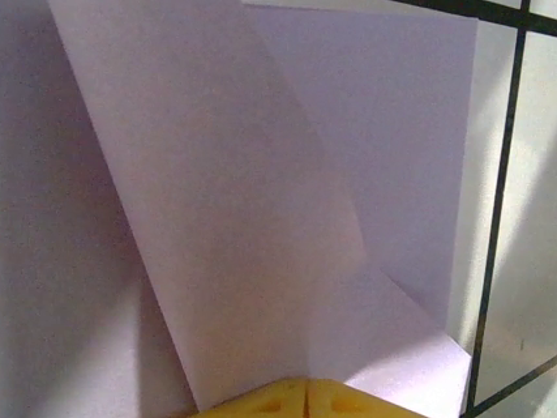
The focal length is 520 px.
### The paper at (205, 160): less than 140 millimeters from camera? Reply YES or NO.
YES

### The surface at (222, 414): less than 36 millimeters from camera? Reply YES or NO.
NO

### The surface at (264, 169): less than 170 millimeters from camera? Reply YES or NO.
YES

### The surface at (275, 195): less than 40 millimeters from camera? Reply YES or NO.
NO

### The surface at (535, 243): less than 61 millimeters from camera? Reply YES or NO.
NO

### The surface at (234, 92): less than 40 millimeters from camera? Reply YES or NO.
NO

